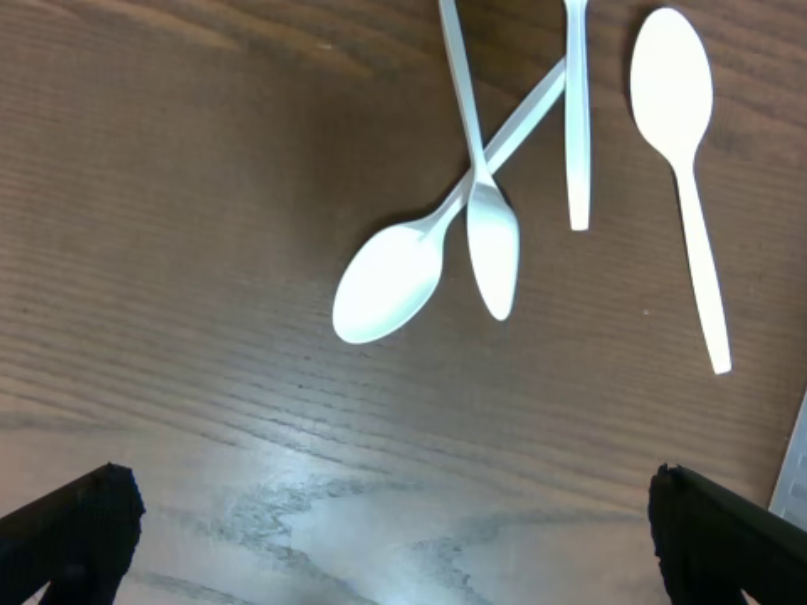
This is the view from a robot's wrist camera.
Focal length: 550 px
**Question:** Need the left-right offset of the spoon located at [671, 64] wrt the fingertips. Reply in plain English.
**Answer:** Compared with the fingertips, the spoon located at [671, 64] sits off to the side by 5.0 inches right.

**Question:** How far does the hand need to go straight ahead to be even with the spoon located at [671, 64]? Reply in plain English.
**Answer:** The remaining forward travel before the fingers are even with the spoon located at [671, 64] is 7.6 inches.

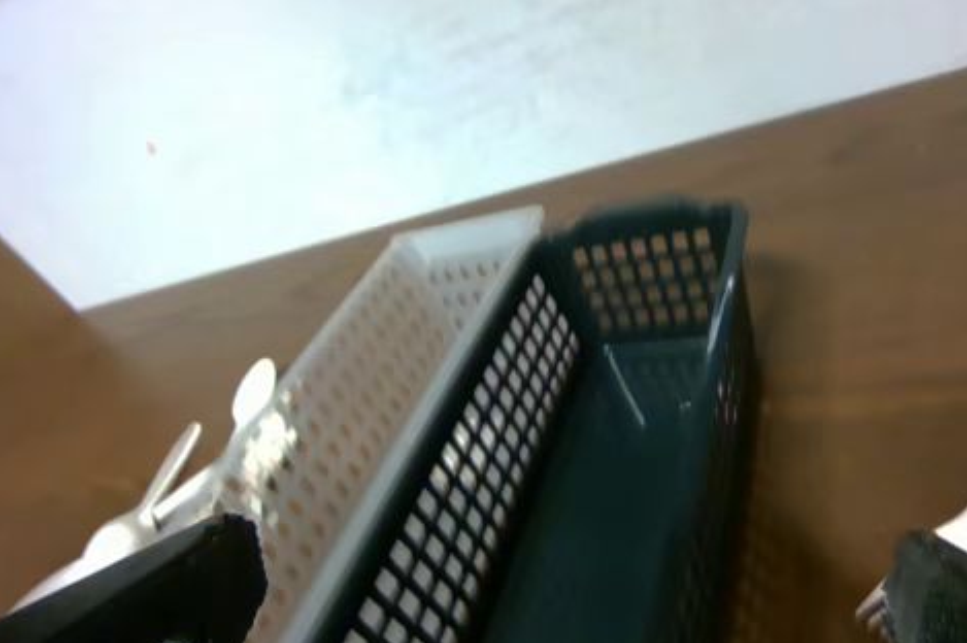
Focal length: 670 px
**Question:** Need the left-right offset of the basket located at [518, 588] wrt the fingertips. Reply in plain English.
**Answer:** Compared with the fingertips, the basket located at [518, 588] sits off to the side by 1.0 inches left.

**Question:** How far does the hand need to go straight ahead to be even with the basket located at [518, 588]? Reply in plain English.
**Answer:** The remaining forward travel before the fingers are even with the basket located at [518, 588] is 6.3 inches.

